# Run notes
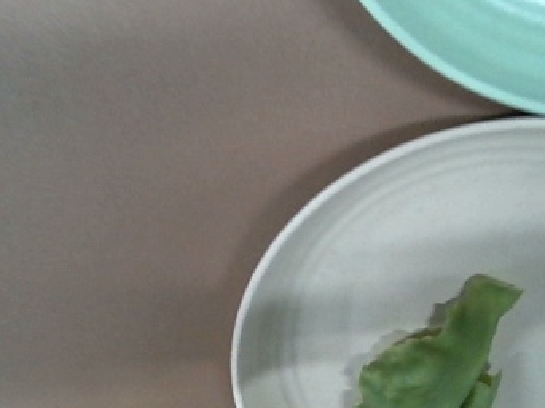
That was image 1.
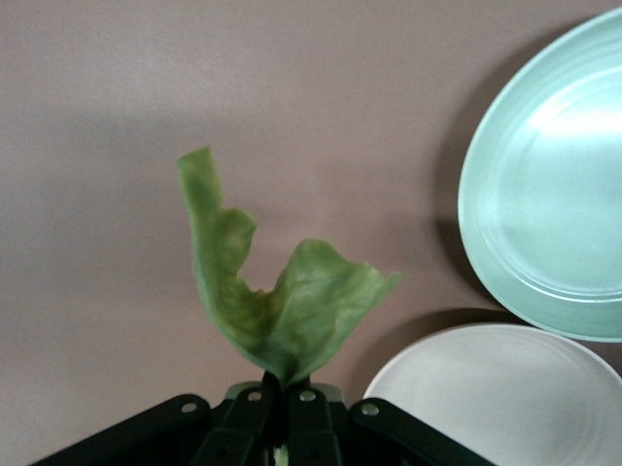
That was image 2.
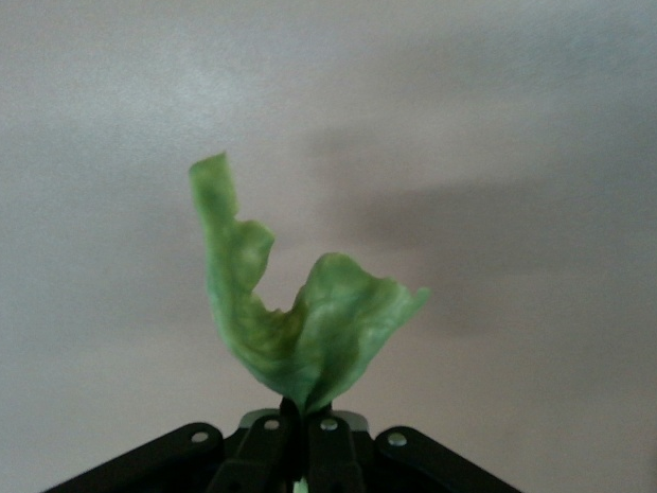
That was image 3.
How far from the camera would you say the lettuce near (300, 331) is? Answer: 0.131m, roughly.
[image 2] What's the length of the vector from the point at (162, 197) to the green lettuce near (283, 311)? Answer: Best guess: 0.194m.
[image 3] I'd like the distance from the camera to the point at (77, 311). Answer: Estimated at 0.291m.
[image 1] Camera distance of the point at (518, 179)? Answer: 0.204m from the camera.
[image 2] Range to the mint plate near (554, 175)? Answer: Approximately 0.235m.
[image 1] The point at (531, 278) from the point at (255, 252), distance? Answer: Estimated: 0.102m.
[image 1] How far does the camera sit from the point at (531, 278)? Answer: Estimated at 0.219m.
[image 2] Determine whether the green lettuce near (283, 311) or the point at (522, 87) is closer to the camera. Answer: The green lettuce near (283, 311), it seems.
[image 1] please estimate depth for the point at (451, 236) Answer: It's about 0.218m away.
